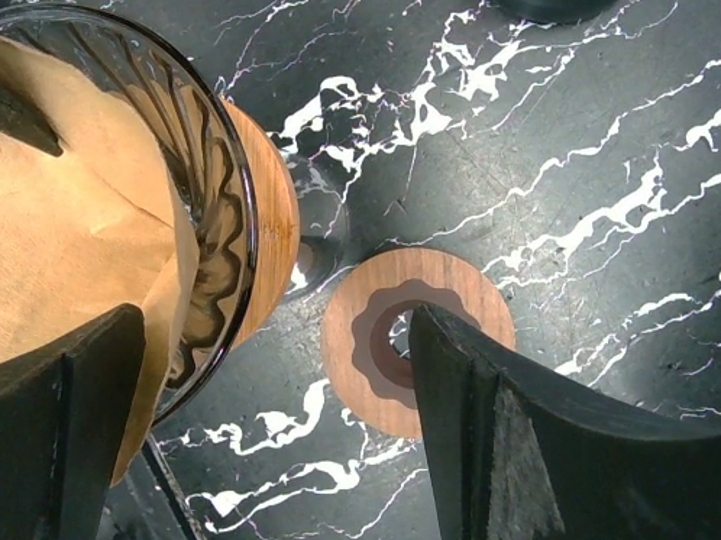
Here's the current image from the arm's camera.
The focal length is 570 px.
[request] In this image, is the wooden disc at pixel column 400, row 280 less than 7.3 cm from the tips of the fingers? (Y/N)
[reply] N
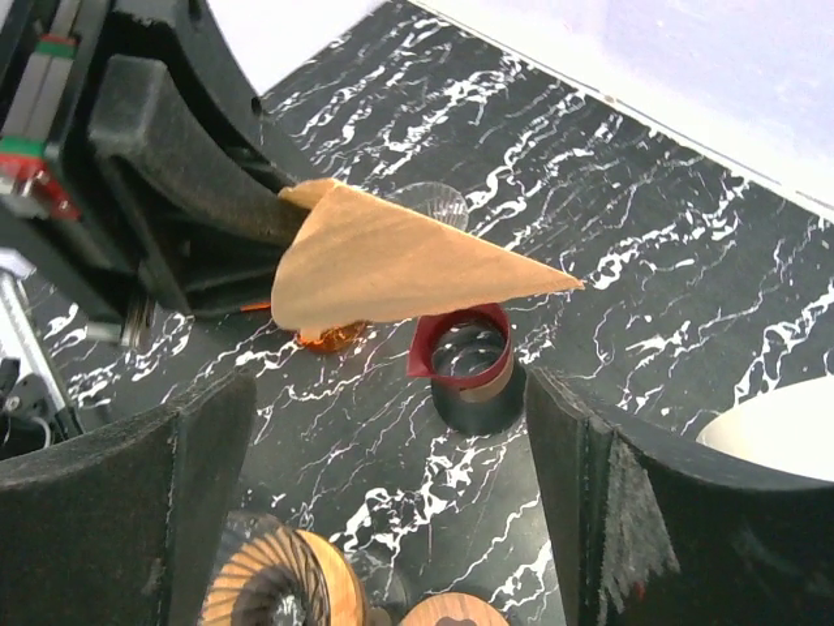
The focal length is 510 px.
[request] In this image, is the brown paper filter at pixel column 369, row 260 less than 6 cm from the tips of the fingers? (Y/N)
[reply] Y
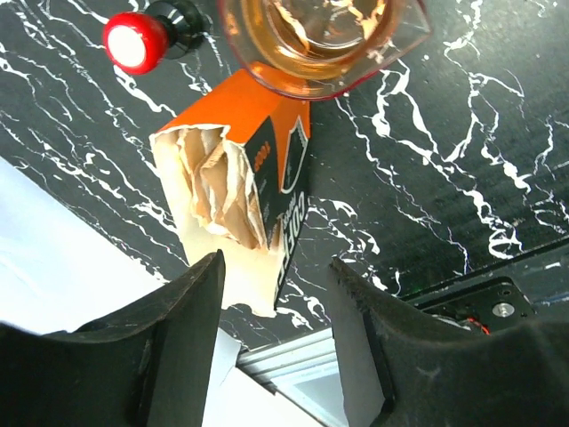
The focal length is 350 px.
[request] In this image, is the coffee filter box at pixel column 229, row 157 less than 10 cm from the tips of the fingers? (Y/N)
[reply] Y
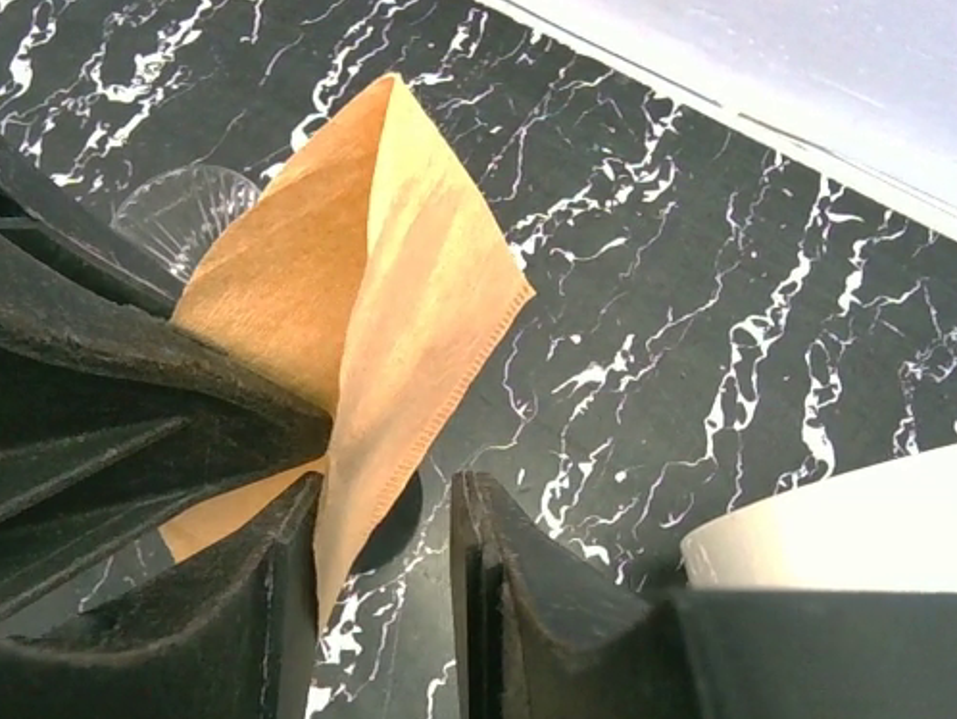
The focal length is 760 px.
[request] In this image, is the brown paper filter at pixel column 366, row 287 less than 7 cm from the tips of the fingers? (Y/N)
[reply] Y
